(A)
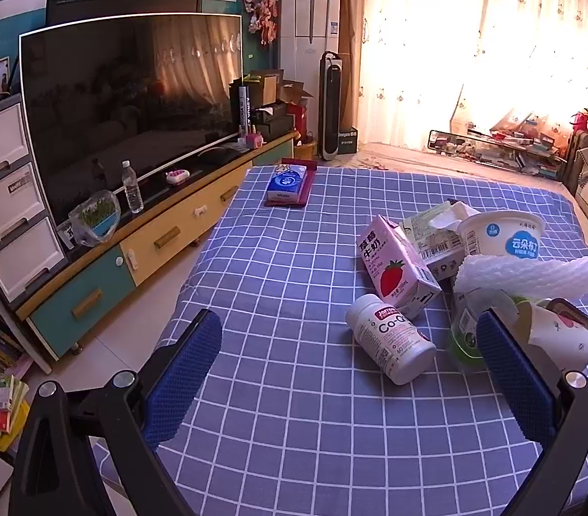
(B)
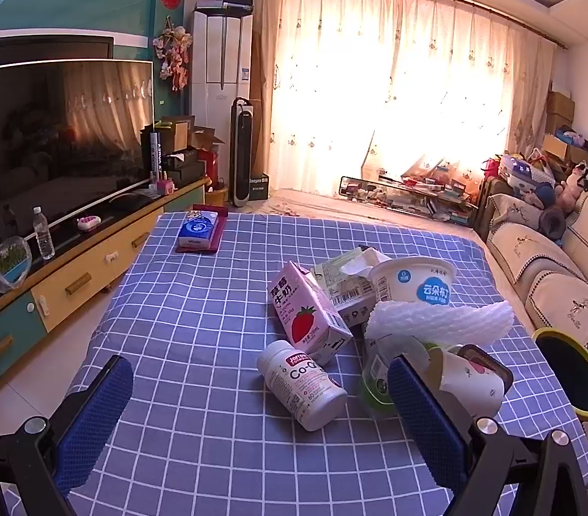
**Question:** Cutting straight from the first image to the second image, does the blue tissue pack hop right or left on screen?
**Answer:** Left

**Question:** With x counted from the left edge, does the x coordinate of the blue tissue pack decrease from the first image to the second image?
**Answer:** Yes

